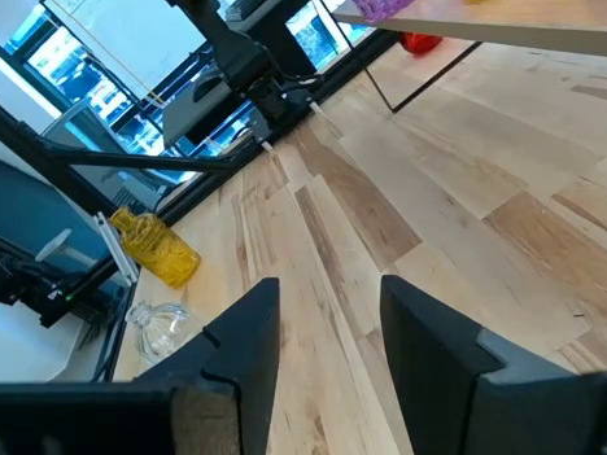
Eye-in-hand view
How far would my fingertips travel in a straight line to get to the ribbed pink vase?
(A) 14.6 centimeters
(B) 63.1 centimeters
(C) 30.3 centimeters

(C) 30.3 centimeters

